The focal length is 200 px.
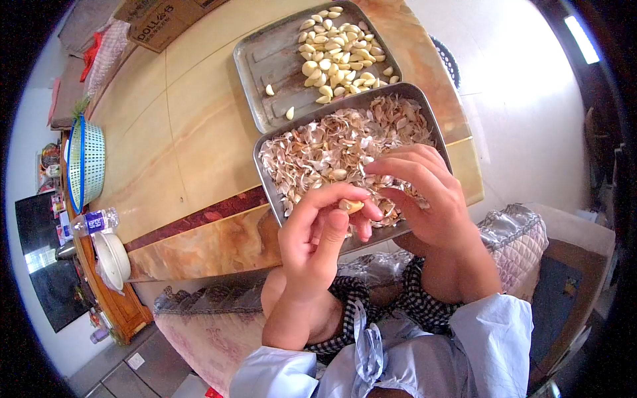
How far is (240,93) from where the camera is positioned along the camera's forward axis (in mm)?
301

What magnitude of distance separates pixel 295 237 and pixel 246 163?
0.213 meters

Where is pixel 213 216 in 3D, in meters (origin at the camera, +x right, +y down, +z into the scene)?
(-0.196, 0.038, 0.346)

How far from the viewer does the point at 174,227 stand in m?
0.371

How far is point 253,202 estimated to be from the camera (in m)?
0.331

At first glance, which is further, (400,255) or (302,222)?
(400,255)

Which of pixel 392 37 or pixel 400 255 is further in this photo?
pixel 400 255

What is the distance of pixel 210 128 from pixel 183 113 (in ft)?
0.292

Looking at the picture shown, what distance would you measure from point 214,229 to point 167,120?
10.21 inches

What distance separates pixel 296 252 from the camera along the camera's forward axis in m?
0.153

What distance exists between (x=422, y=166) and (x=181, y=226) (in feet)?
1.464

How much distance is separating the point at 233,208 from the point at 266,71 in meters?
0.243

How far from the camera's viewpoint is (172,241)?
0.376 m

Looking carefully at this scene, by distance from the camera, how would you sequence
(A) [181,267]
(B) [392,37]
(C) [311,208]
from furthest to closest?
(A) [181,267] → (B) [392,37] → (C) [311,208]

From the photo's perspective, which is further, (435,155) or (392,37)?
(392,37)

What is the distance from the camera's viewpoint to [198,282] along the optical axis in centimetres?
89.5

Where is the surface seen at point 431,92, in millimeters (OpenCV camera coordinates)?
(183, -167, 260)

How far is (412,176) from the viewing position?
0.437 feet

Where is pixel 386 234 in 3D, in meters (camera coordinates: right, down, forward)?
(0.105, 0.057, 0.293)

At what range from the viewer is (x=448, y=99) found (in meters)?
0.258

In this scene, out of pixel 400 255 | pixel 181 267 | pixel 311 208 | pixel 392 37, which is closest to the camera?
pixel 311 208

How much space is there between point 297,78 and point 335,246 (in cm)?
26.7

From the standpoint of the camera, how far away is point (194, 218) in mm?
355
